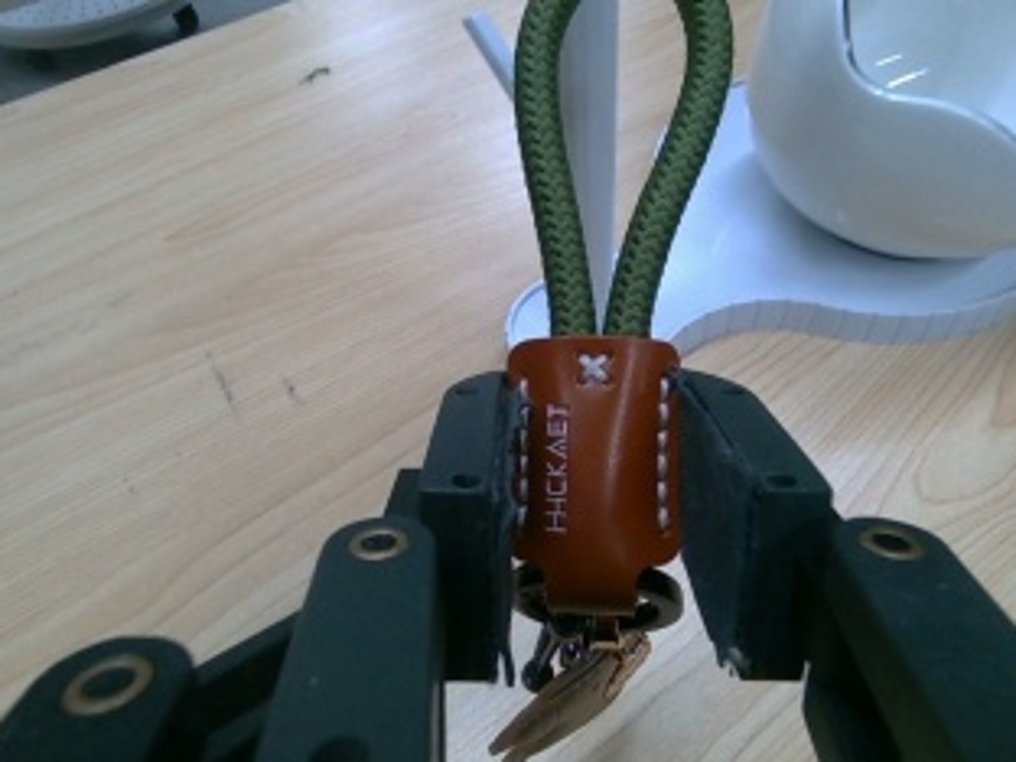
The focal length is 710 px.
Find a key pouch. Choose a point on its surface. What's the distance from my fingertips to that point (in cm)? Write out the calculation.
Where the fingertips would meet: pixel (581, 438), depth ≈ 11.4 cm
Key pouch: pixel (594, 483), depth ≈ 9.5 cm
Forward = object depth - fingertip depth = 9.5 - 11.4 = -1.9 cm
Right of the fingertips ≈ 0.0 cm
Down from the fingertips ≈ 0.5 cm
Total distance = √(forward² + right² + down²) = √((-1.9)² + 0.0² + 0.5²) = 2.0 cm
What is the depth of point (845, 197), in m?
0.23
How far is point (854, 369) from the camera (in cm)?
25.1
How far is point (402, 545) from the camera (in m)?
0.07
